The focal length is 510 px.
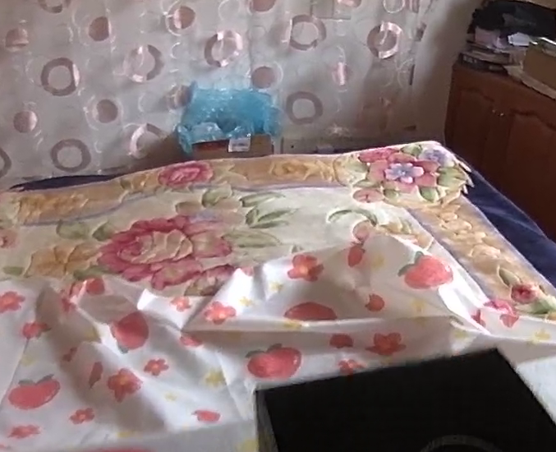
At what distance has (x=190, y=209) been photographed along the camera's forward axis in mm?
1157

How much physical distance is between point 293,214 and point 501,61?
133.7 cm

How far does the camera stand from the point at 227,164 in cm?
132.8

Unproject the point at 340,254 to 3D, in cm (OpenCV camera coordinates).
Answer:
(11.2, 5.1, 90.6)

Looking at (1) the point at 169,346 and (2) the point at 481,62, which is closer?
(1) the point at 169,346

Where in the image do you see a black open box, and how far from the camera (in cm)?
(526,423), 20.6 cm

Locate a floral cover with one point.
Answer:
(204, 235)

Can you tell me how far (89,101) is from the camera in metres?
1.816

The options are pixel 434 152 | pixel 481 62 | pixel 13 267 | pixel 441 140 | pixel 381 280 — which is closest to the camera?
pixel 381 280

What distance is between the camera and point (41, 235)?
106.6 centimetres

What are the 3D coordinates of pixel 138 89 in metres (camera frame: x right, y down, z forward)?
(-0.539, -0.539, 1.859)

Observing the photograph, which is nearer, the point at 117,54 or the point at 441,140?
the point at 117,54

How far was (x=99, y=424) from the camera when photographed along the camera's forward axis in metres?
0.557

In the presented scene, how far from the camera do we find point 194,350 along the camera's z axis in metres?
0.716

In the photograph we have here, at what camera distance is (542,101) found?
1608 mm

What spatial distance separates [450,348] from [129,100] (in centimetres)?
162.8

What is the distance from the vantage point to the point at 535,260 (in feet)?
3.191

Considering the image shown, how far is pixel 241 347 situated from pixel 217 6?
1503mm

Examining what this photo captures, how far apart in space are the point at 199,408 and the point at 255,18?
64.23 inches
